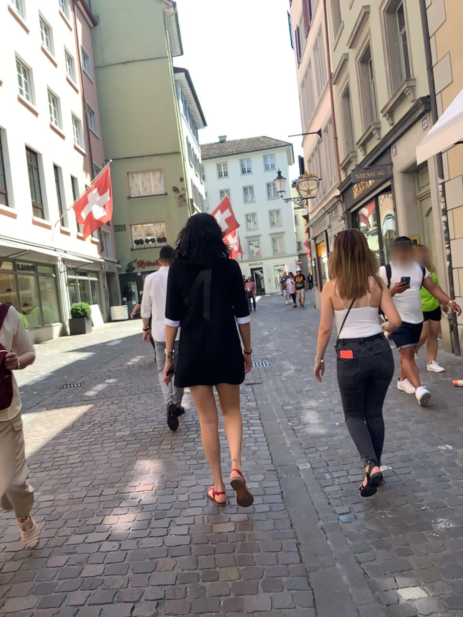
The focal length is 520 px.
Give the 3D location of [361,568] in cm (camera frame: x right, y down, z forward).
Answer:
(57, 116, 230)

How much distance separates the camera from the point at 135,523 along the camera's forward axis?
289 cm

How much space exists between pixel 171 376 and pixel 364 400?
3.81ft

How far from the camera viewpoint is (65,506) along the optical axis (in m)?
3.19

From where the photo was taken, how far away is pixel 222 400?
10.2 ft

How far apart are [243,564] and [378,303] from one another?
5.22ft

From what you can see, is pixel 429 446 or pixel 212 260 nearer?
pixel 212 260

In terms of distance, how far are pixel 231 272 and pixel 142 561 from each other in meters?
1.56

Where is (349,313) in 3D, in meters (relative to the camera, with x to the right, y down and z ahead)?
(0.69, 0.04, 3.06)

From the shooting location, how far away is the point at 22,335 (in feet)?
8.55

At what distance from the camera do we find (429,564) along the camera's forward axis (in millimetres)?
2273

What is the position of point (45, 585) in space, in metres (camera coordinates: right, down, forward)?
(-0.84, 1.26, 2.33)

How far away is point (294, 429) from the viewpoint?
4.45 m

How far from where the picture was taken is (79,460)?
403 centimetres

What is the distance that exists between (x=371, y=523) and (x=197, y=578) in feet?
3.16

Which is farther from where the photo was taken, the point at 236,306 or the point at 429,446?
the point at 429,446

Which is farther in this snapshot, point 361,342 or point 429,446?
point 429,446

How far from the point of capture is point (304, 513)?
2.89 metres

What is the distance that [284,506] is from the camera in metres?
3.00

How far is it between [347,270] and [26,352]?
5.95 ft

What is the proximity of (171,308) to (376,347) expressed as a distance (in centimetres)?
122
